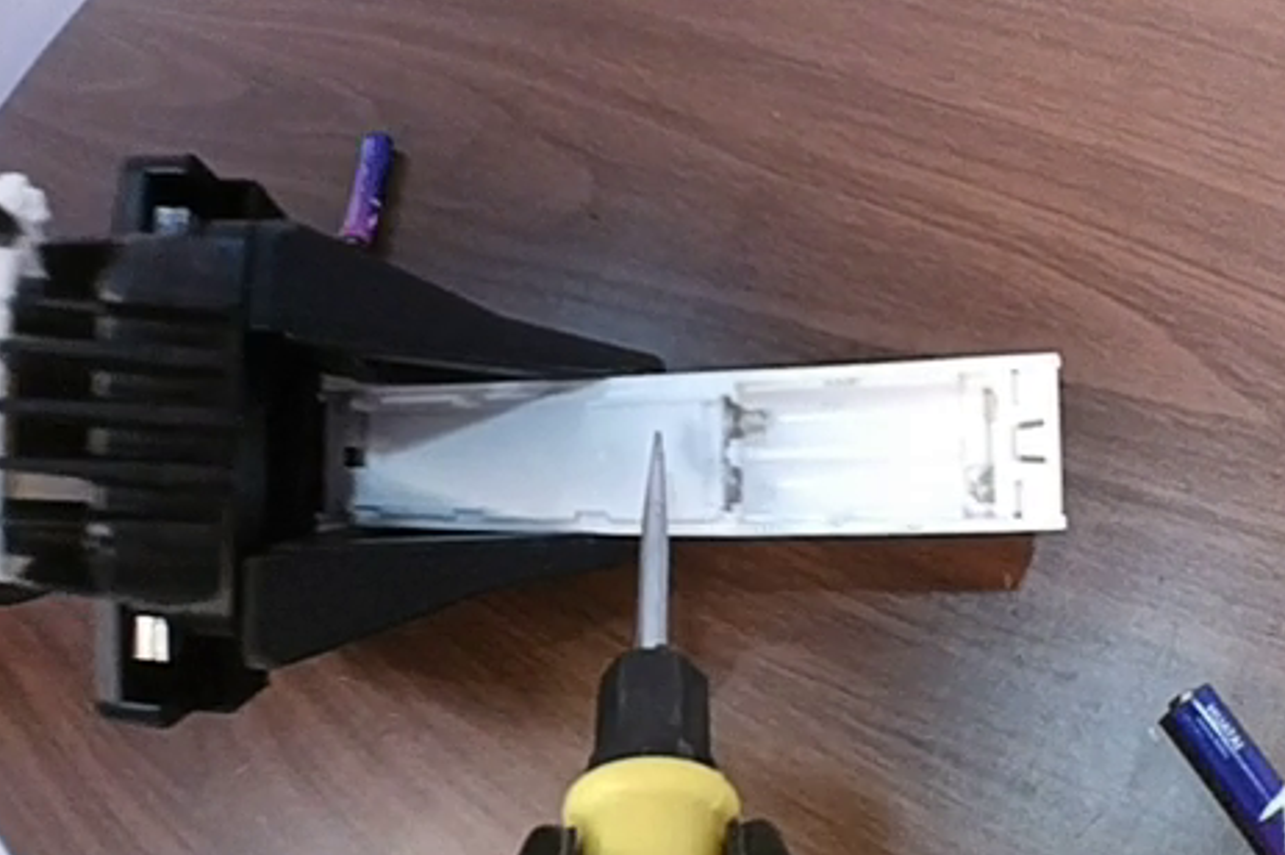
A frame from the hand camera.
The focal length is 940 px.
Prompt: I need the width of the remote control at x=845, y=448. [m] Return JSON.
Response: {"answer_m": 0.029}

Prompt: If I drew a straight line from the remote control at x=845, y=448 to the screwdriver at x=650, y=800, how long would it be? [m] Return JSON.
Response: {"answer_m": 0.087}

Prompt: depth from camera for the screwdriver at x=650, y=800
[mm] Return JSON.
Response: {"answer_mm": 85}

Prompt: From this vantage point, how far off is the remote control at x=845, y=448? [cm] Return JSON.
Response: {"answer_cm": 16.0}

